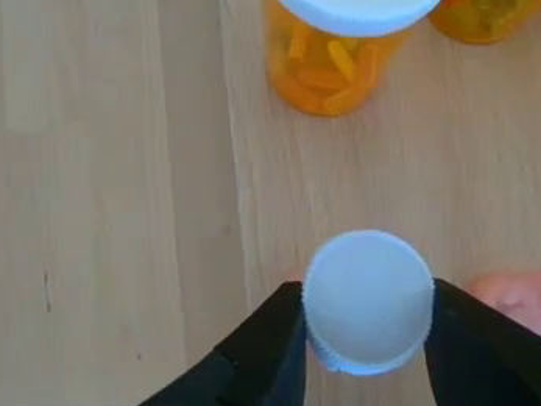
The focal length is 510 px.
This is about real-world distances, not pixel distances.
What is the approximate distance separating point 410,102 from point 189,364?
7.83 inches

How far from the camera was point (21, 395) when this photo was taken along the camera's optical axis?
0.27m

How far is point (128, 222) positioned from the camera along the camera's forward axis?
287mm

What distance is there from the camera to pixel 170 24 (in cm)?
30.4

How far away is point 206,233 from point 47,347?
0.10 m

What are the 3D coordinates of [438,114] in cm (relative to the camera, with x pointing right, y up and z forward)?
(10.3, 5.4, 30.2)

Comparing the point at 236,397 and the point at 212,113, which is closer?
the point at 236,397

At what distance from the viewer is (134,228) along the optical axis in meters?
0.29

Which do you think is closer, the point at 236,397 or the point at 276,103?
the point at 236,397

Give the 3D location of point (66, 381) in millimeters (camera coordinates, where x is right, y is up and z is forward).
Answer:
(-108, -95, 274)

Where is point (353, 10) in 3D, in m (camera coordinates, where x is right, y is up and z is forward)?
(0.026, 0.060, 0.157)

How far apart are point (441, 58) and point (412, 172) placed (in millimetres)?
75

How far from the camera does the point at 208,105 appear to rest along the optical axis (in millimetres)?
298

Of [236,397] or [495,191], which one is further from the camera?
[495,191]

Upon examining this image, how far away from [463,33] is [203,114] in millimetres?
164

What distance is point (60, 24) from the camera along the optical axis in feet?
0.99

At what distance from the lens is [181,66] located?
0.30m

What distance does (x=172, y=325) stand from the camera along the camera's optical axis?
0.28 metres

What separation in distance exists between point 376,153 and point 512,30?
0.379 ft

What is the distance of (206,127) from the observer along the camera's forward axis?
0.30 metres

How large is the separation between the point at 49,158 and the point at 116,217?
1.95 inches
